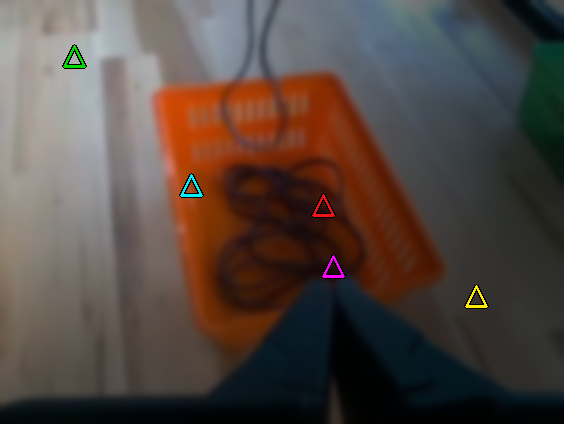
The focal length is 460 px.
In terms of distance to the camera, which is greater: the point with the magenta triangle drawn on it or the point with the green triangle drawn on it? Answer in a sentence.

The point with the green triangle drawn on it is farther.

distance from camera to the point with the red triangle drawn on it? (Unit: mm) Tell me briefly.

290 millimeters, roughly.

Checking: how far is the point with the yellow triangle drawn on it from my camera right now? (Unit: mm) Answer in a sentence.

It's about 264 millimeters away.

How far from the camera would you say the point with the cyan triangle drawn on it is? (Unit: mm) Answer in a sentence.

The point with the cyan triangle drawn on it sits about 291 millimeters away.

